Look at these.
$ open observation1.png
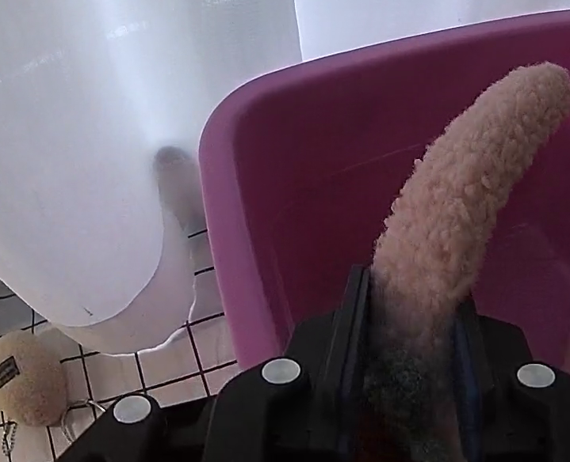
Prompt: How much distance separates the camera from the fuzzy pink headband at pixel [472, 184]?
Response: Seen from the camera, the fuzzy pink headband at pixel [472, 184] lies at a depth of 4 in.

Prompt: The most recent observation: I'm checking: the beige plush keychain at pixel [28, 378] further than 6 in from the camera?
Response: yes

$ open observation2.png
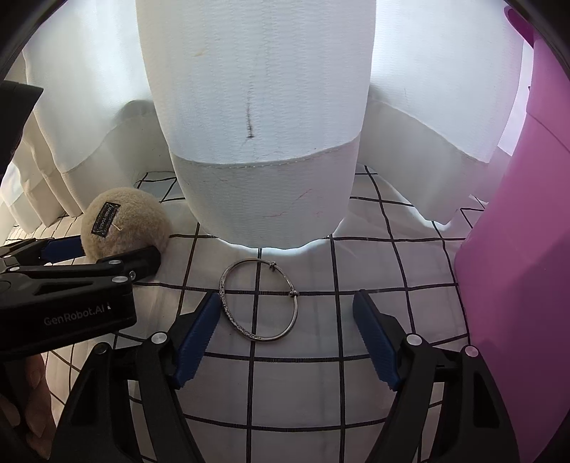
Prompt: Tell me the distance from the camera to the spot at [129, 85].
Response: From the viewpoint of this photo, the spot at [129, 85] is 6 in away.

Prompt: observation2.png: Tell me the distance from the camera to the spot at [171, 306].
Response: Along the camera's viewing axis, the spot at [171, 306] is 5 in out.

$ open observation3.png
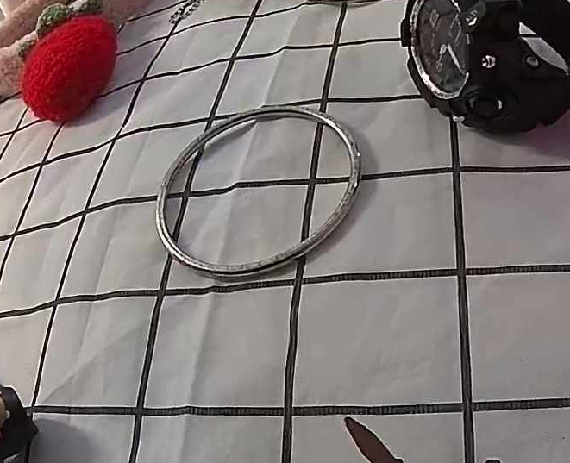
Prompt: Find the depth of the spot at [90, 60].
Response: The distance from the camera to the spot at [90, 60] comes out to 10 in.

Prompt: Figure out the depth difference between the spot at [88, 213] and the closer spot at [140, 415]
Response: Measured from the camera, the spot at [88, 213] sits behind the spot at [140, 415] by 2 in.

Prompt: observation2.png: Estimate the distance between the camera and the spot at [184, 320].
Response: The camera is separated from the spot at [184, 320] by 3 in.

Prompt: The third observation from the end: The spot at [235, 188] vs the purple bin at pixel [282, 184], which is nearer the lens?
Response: From the camera's viewpoint, the closer of the spot at [235, 188] and the purple bin at pixel [282, 184] is the spot at [235, 188].

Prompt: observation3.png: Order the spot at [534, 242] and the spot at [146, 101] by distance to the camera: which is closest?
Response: In the comparison between the spot at [534, 242] and the spot at [146, 101], the closer to the camera is the spot at [534, 242].

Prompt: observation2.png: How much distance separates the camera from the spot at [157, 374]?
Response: Measured from the camera, the spot at [157, 374] is 2 in away.

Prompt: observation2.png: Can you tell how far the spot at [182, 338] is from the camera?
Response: The distance between the lens and the spot at [182, 338] is 3 in.

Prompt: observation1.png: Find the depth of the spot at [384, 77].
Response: In camera coordinates, the spot at [384, 77] has a depth of 9 in.

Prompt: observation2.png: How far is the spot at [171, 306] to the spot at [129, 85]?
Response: The 3D distance between the spot at [171, 306] and the spot at [129, 85] comes to 9 in.

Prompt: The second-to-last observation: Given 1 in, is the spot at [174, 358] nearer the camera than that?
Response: no

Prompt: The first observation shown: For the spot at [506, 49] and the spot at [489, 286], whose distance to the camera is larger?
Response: Depth comparison of the spot at [506, 49] and the spot at [489, 286]: the farther is the spot at [489, 286].

